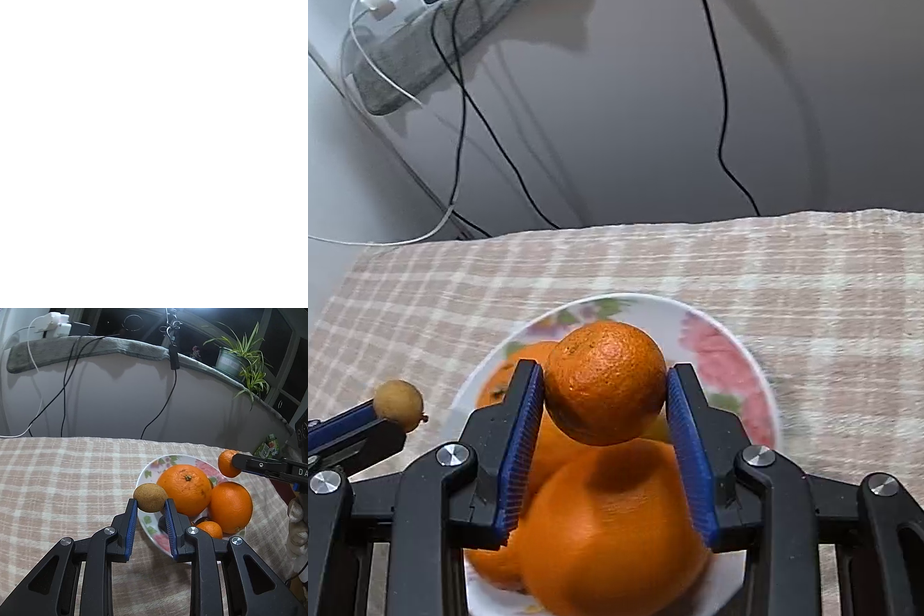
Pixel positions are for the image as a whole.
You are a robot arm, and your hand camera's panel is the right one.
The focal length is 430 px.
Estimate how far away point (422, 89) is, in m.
0.445
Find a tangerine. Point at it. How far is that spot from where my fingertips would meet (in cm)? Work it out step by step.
Where the fingertips would meet: at (605, 383), depth ≈ 12.9 cm
Tangerine: at (606, 390), depth ≈ 10.7 cm
Ahead = object depth - fingertip depth = 10.7 - 12.9 = -2.2 cm
Right of the fingertips ≈ 0.0 cm
Down from the fingertips ≈ -0.4 cm
Straight-line distance = sqrt(ahead^2 + right^2 + down^2) = sqrt((-2.2)^2 + 0.0^2 + (-0.4)^2) = 2.2 cm
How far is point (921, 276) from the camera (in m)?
0.175
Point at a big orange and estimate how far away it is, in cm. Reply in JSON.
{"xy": [611, 537], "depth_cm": 10.8}
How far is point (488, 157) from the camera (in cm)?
52.2
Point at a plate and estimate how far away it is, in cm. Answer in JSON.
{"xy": [726, 370], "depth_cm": 17.2}
